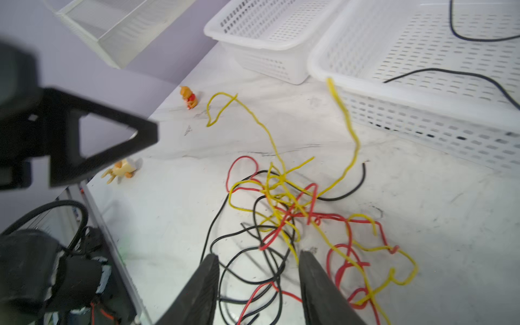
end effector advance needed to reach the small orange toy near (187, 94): 15.1 inches.
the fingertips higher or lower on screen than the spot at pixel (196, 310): Higher.
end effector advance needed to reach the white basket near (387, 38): 12.1 inches.
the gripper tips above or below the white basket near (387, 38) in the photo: Below.
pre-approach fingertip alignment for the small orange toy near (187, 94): 6.2 inches left, 0.8 inches up.
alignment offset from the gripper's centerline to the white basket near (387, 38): 9.1 inches right, 4.6 inches up.
